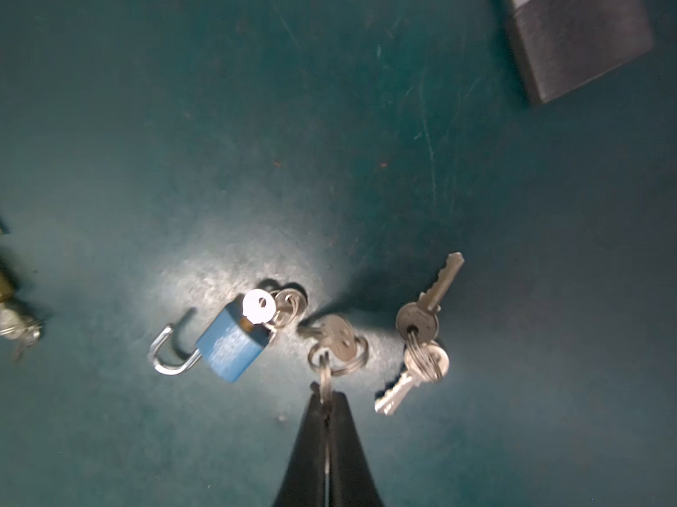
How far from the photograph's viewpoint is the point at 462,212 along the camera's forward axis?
11.6cm

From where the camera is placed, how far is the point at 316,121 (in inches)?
4.47

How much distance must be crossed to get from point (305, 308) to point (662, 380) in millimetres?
145

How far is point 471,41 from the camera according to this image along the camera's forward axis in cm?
10.2

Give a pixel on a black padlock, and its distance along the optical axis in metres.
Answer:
(576, 41), 0.090 metres

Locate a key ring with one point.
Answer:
(340, 357)

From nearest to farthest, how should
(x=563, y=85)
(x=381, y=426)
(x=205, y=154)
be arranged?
1. (x=563, y=85)
2. (x=205, y=154)
3. (x=381, y=426)

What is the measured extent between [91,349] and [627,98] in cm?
25.3

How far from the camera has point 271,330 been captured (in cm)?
13.5

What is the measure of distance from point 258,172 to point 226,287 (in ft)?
0.171

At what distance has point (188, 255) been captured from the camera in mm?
133

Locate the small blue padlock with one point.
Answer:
[231,348]

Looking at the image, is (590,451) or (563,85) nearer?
(563,85)

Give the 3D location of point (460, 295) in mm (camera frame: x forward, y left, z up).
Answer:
(123, -50, -16)

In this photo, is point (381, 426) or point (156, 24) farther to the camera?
point (381, 426)

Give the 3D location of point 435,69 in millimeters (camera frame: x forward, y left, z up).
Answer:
(105, -35, 63)

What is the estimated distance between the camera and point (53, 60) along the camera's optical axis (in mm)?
119

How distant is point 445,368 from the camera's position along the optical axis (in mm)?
129

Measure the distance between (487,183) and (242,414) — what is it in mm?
151

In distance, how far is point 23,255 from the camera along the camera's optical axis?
5.62 inches
